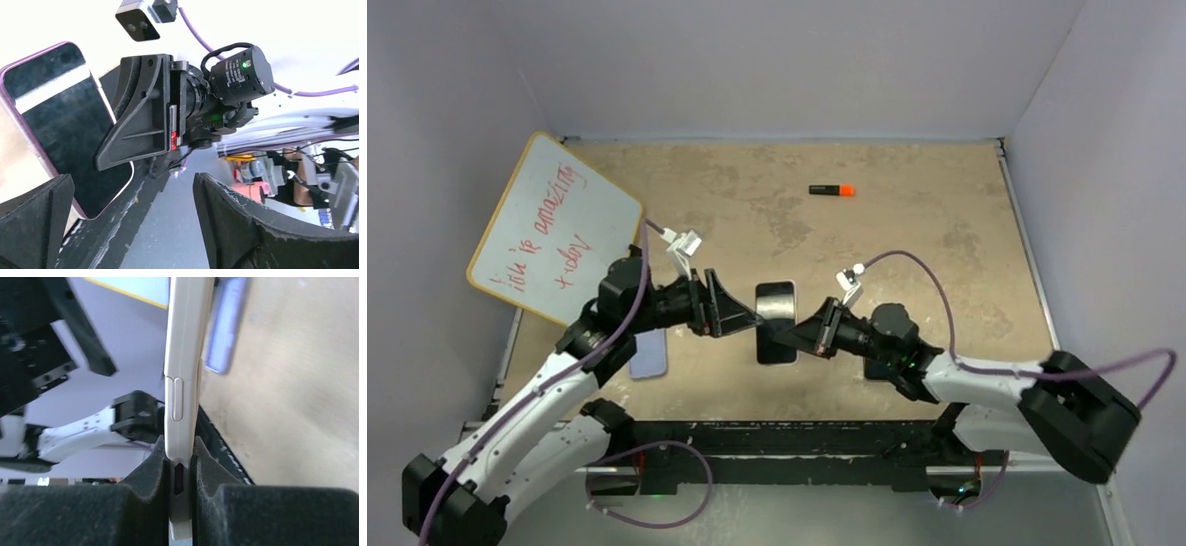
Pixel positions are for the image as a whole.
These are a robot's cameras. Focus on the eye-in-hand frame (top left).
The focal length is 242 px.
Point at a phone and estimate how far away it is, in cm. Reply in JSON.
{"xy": [65, 123], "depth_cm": 18.8}
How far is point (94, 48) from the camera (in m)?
0.455
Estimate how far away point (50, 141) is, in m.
0.180
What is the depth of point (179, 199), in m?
0.592
